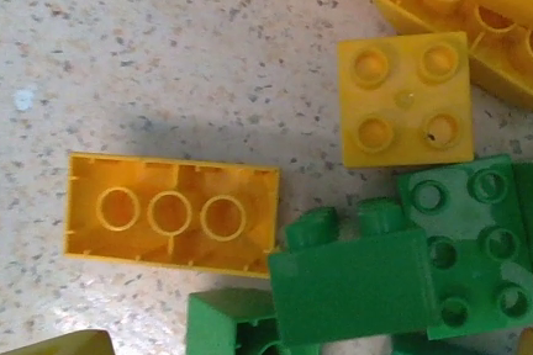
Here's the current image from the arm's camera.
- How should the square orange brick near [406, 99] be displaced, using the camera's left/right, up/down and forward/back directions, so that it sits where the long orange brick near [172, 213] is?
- left: 6.4 cm, down: 3.0 cm, forward: 3.1 cm
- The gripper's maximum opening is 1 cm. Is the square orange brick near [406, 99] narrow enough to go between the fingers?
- no
